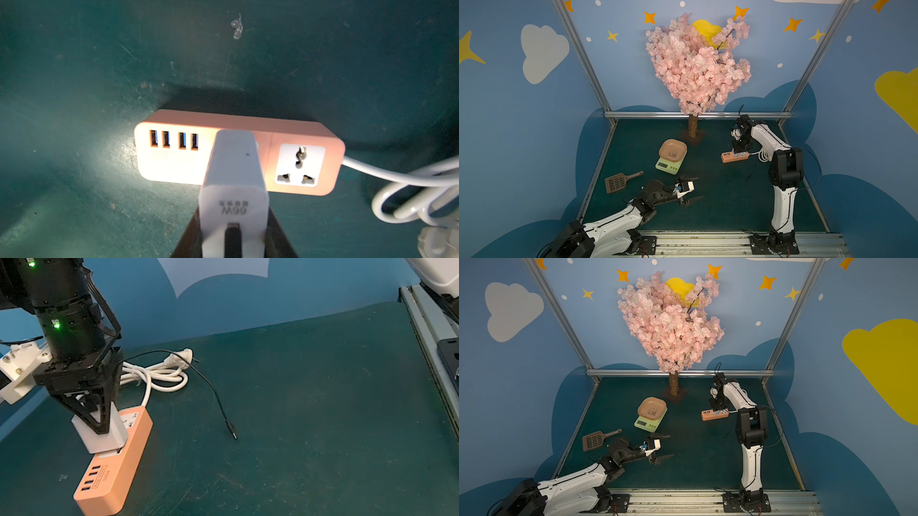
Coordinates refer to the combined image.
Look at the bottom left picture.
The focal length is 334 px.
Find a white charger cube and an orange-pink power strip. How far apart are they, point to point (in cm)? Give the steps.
White charger cube: at (99, 439), depth ≈ 40.6 cm
Orange-pink power strip: at (113, 478), depth ≈ 37.8 cm
Difference across the image ≈ 4.3 cm
Depth difference = 40.6 - 37.8 = 2.8 cm
Total distance = √(difference across the image² + depth difference²) = √(4.3² + 2.8²) = 5.1 cm
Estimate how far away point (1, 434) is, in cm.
58.5
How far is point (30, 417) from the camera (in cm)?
60.4
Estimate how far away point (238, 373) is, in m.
0.539
